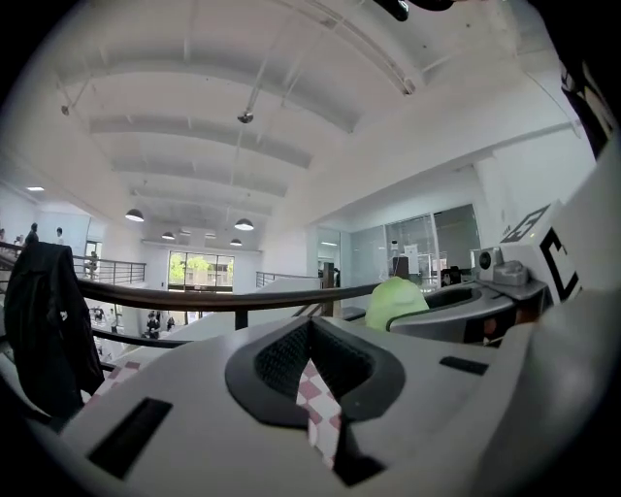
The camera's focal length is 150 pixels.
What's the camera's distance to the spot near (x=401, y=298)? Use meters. 0.13 meters
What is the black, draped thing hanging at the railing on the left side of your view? It looks like a dark jacket or similar garment.
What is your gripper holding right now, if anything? Nothing that can be seen
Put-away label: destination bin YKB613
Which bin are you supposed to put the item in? The item should go in bin YKB613.
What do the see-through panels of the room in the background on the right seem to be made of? Glass
